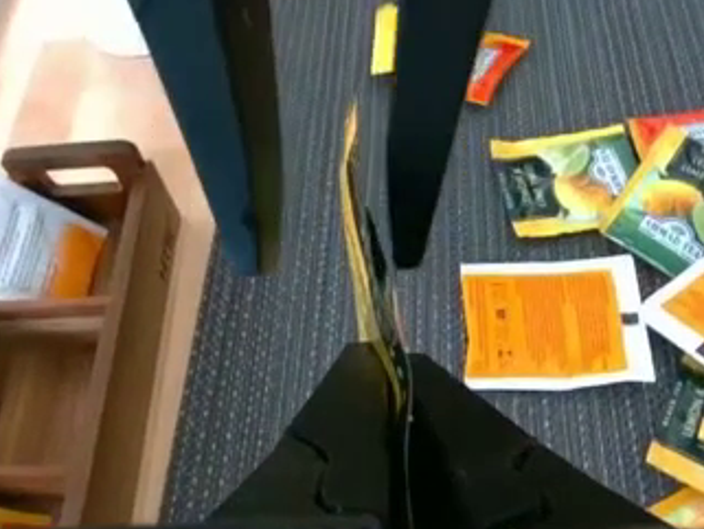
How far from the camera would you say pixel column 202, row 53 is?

Estimated at 90 millimeters.

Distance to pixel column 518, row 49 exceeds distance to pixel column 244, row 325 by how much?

Looks like 76 millimeters.

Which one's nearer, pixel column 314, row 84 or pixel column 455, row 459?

The closer one is pixel column 455, row 459.

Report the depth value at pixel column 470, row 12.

About 85 millimeters from the camera.

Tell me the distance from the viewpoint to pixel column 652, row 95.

The depth is 409 millimeters.

